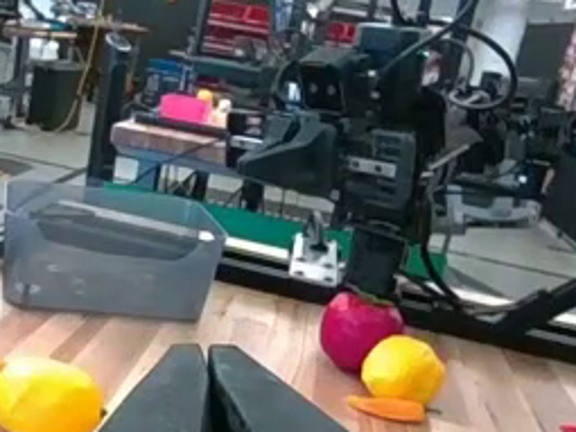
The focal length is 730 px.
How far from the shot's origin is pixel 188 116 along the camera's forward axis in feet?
6.584

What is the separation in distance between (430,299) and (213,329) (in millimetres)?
263

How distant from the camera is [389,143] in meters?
0.574

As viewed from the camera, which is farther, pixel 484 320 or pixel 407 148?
pixel 484 320

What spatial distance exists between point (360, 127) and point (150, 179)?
130.0 cm

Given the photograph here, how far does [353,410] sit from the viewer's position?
55.4 cm

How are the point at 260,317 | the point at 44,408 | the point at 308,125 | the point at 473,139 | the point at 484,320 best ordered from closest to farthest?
the point at 44,408 → the point at 308,125 → the point at 260,317 → the point at 484,320 → the point at 473,139

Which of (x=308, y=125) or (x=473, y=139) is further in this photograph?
(x=473, y=139)

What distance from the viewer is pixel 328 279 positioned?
0.790 meters

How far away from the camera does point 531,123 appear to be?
1881 mm

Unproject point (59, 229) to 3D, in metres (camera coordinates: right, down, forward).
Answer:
(-0.199, 0.011, 0.618)

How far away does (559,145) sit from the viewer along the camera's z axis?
174.9 cm

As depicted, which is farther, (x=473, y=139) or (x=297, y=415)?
(x=473, y=139)

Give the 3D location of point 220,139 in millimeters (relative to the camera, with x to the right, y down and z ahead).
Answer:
(-177, -194, 1868)

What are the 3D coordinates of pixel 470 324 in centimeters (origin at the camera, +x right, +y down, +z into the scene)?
(17.6, 10.9, 76.9)

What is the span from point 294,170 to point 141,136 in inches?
49.93

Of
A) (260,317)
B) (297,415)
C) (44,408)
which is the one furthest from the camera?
(260,317)

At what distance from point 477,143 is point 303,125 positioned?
365mm

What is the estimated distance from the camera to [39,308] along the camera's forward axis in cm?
59.4

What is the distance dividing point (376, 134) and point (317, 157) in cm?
5.1

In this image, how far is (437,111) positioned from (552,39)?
4694mm

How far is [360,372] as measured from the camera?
62.5cm

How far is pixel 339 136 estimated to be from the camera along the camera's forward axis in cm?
60.6
